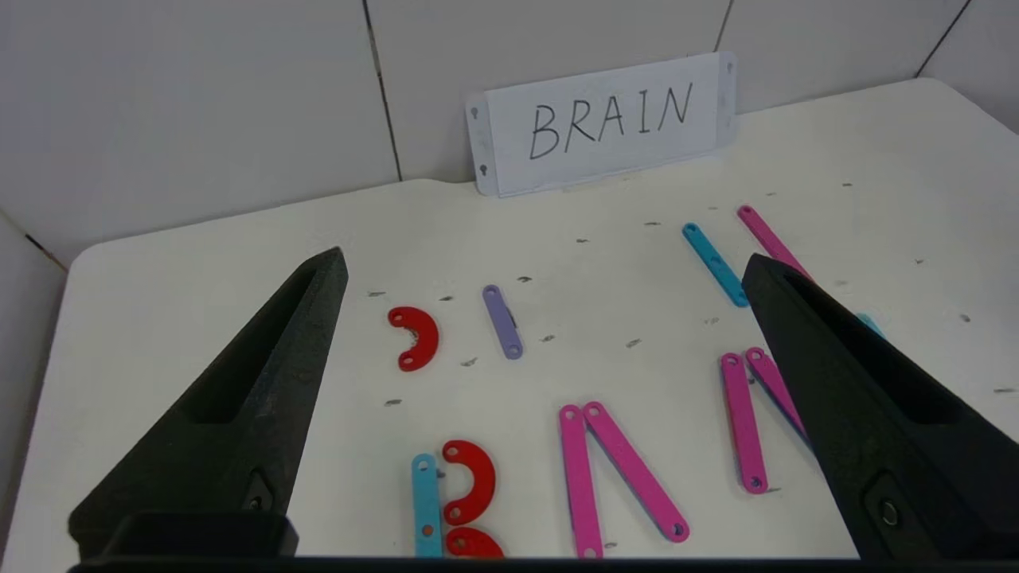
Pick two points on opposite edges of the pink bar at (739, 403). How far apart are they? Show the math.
Real size ≈ 12.7 cm
Edge pixels: (729, 353), (757, 493)
Apparent size = √((757 - 729)² + (493 - 353)²) = 143 px
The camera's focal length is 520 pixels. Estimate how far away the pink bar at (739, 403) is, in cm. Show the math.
Distance from the camera = focal length · real size / apparent size = 520 · 12.7 / 143 = 46.2 cm
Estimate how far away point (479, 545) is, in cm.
39.9
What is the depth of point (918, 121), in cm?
71.7
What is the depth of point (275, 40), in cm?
48.4
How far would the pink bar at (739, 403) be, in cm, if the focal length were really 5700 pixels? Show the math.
Distance from the camera = focal length · real size / apparent size = 5700 · 12.7 / 143 = 506.2 cm
